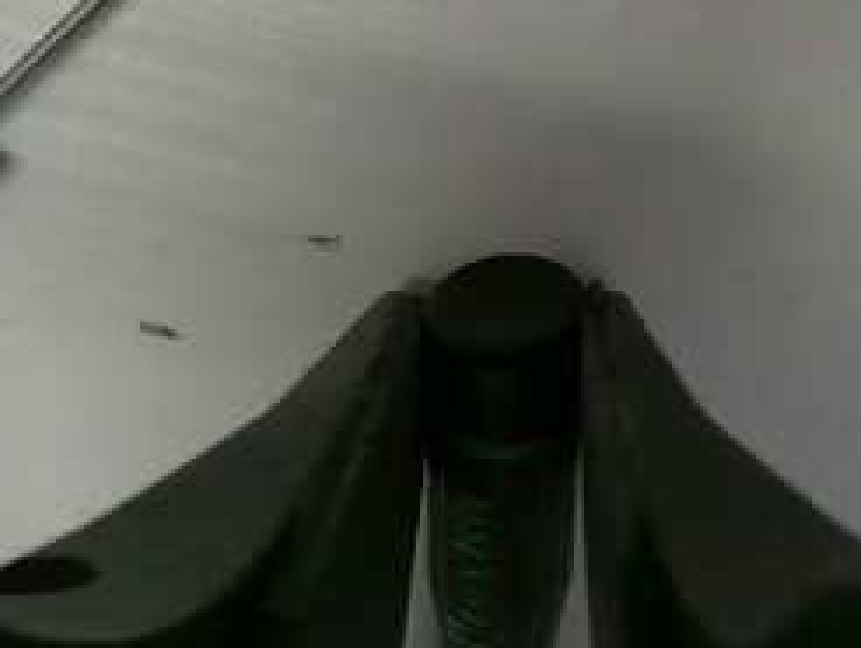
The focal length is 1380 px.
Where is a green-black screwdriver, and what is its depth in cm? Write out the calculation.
Location: (502, 502)
Opposite edges: (435, 611), (561, 611)
Size in pixels = 561 - 435 = 126 px
True size ~ 1.4 cm
Distance = focal length * true size / size in pixels = 1380 * 1.4 / 126 = 15.3 cm
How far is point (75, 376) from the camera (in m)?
0.153
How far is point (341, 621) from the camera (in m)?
0.100
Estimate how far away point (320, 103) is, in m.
0.141
